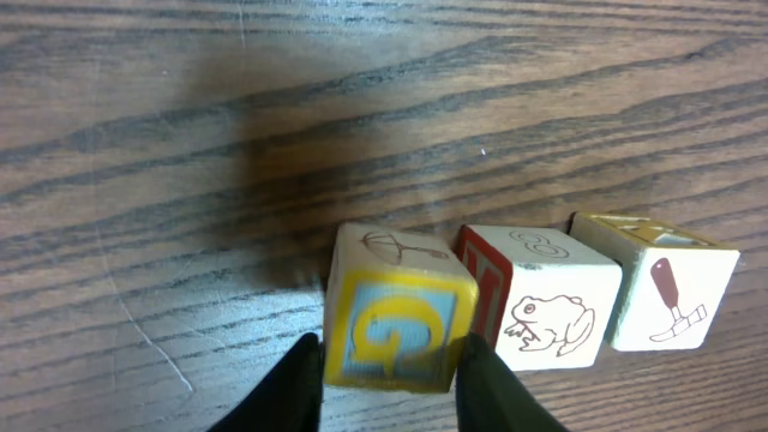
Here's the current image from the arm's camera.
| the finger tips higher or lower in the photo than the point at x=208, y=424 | higher |
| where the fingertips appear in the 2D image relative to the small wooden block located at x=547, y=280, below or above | below |
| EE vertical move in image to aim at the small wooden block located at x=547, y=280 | up |
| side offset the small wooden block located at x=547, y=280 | right by 0.039m |
